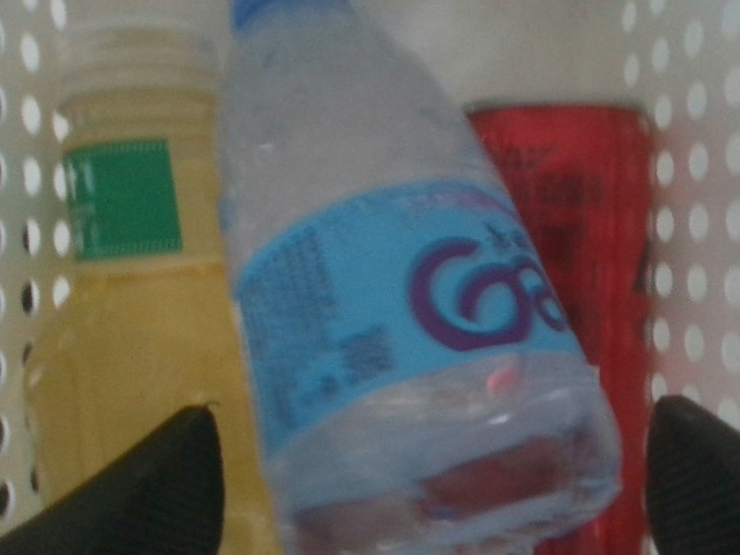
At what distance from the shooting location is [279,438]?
0.12 meters

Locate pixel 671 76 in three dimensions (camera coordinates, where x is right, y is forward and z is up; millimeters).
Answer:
(86, 197, 58)

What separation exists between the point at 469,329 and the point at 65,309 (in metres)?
0.11

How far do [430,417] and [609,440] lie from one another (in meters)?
0.04

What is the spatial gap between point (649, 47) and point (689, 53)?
0.02m

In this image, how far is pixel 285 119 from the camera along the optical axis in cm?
16.1

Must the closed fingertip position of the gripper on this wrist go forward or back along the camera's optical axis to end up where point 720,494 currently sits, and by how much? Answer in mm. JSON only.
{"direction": "back", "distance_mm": 26}

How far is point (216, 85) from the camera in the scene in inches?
7.75

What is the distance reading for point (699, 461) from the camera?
99 millimetres

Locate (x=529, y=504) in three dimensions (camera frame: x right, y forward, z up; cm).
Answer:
(2.7, 11.8, -3.9)

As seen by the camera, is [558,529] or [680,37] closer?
[558,529]

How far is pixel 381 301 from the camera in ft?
0.41

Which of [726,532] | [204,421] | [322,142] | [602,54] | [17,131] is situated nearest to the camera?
[726,532]

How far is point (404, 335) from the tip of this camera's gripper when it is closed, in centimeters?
2.2

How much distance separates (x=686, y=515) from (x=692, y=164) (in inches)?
4.57

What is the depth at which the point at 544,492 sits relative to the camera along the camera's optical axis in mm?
118

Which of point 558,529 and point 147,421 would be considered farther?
point 147,421

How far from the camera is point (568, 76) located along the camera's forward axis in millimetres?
221

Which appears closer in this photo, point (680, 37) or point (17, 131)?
point (17, 131)

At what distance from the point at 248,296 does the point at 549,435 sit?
0.06 m

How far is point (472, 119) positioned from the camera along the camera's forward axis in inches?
8.05

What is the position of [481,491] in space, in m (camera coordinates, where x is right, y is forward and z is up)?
(0.019, 0.116, -0.036)

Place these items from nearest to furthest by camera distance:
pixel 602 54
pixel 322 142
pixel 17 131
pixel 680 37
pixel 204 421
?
pixel 204 421
pixel 322 142
pixel 17 131
pixel 680 37
pixel 602 54

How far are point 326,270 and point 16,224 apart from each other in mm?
88

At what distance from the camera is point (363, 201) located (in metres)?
0.13

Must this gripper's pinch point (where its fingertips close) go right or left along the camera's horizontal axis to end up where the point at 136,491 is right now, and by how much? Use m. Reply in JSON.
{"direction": "left", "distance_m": 0.040}

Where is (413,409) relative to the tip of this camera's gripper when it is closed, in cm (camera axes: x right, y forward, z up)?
(-0.4, -0.3, 0.9)
